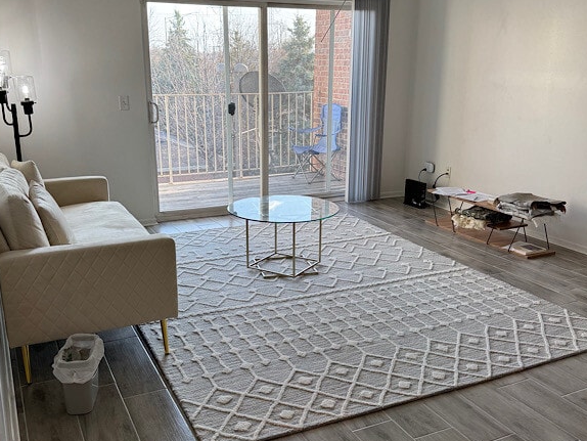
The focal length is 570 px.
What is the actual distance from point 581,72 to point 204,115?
328cm

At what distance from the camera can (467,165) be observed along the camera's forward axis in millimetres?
5603

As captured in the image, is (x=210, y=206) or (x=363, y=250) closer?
(x=363, y=250)

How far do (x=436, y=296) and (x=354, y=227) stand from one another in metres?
1.63

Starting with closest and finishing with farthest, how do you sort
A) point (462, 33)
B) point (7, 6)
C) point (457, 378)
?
point (457, 378) < point (7, 6) < point (462, 33)

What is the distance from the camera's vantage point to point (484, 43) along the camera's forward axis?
207 inches

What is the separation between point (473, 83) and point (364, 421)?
13.1ft

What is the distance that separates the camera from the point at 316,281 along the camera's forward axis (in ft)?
12.8

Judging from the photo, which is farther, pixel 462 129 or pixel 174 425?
pixel 462 129

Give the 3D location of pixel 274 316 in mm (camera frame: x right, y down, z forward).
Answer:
(-112, 566, 3337)

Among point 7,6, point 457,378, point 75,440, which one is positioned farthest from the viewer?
point 7,6

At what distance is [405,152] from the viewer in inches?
253

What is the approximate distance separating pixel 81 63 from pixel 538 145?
390 cm

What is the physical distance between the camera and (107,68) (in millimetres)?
4860

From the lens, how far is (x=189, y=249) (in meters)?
4.57

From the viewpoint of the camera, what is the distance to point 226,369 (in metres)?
2.75

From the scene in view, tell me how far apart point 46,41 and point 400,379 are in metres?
3.84

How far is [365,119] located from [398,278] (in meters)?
2.52

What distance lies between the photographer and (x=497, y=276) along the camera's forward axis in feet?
13.4

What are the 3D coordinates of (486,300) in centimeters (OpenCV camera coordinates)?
(123, 51, 362)

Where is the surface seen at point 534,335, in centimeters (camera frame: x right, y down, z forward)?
(133, 63, 315)

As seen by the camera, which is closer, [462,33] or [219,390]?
[219,390]

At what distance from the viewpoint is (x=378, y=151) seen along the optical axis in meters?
6.16
